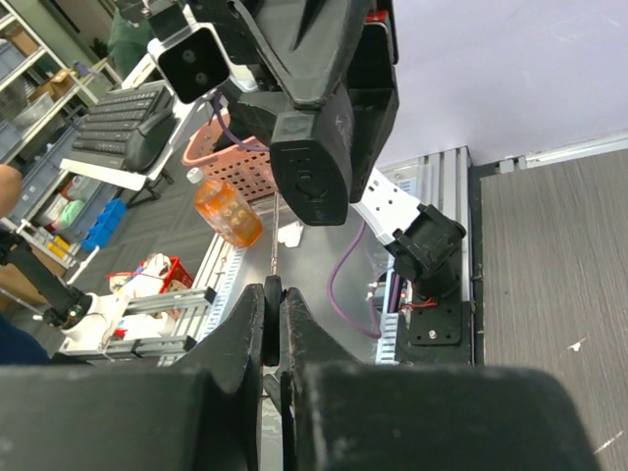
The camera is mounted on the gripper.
- How far into the scene is pixel (320,190), counting from the camera?
- Somewhere near 7.1 in.
- Estimate the camera's range to pixel (472,125).
- 31.1 in.
- whats closer to the camera pixel (457,96) or pixel (32,321)
- That's pixel (457,96).
- Pixel (17,102) is how far from the camera?
- The depth is 134.3 in.
